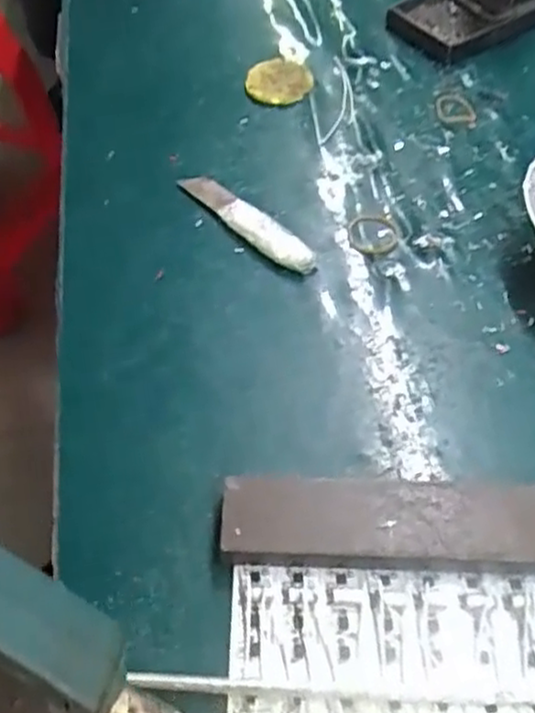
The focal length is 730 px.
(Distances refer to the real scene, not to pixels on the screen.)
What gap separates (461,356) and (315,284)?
8.6cm

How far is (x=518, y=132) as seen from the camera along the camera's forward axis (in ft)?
1.550

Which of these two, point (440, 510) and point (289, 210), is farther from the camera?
point (289, 210)

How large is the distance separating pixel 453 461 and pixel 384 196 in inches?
6.83

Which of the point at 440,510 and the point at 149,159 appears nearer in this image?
the point at 440,510

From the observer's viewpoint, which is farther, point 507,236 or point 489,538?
point 507,236

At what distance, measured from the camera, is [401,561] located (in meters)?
0.303

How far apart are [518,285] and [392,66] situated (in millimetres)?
204

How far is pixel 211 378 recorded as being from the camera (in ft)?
1.212

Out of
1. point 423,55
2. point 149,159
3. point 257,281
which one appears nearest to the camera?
point 257,281

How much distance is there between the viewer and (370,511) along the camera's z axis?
30.9 centimetres

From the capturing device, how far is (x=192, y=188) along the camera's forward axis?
0.438m

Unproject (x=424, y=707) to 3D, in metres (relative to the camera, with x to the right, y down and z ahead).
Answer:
(0.058, 0.130, 0.278)

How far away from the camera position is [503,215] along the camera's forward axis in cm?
42.9

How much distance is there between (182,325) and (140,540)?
0.119m

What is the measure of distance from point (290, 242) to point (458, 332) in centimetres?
10.2

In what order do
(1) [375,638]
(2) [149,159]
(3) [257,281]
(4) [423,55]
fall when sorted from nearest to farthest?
(1) [375,638] < (3) [257,281] < (2) [149,159] < (4) [423,55]

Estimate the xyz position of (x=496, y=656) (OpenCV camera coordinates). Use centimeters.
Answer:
(8.9, 11.7, 29.2)

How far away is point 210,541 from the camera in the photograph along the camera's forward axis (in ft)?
1.045

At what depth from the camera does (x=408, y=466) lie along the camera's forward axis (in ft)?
1.117

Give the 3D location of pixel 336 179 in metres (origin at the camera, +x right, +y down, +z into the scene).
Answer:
(0.042, -0.108, 0.446)

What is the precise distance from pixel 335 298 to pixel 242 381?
0.234ft

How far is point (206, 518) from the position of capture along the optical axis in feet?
1.066
